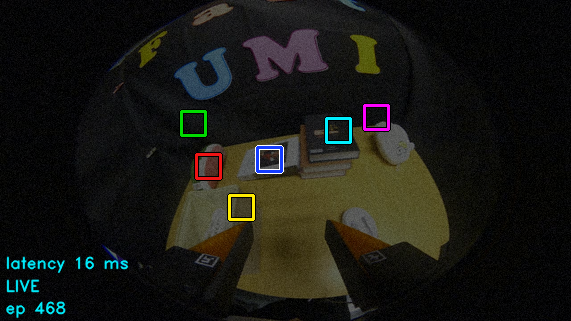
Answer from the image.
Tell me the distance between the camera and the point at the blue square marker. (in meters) 0.574 metres.
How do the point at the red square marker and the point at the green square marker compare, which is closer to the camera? The point at the red square marker.
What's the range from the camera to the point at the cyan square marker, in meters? 0.513 metres.
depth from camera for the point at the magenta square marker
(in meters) 0.746 metres.
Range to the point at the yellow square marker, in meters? 0.351 metres.
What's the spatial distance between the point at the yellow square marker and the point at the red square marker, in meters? 0.357 metres.
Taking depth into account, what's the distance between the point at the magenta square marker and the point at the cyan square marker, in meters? 0.464 metres.
